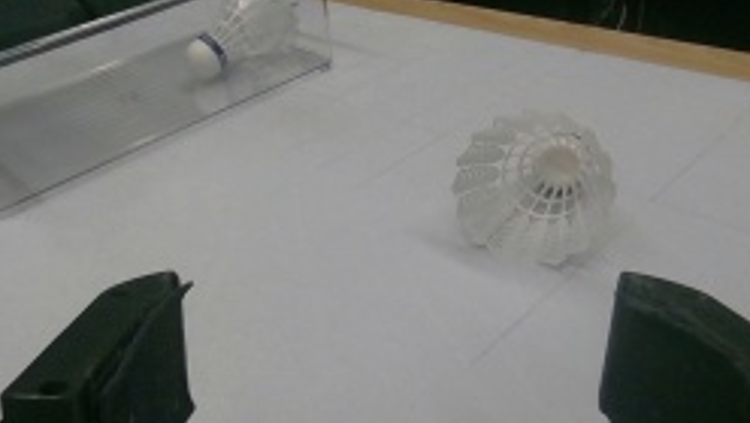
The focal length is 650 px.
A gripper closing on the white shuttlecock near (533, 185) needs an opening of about 0.060 metres.
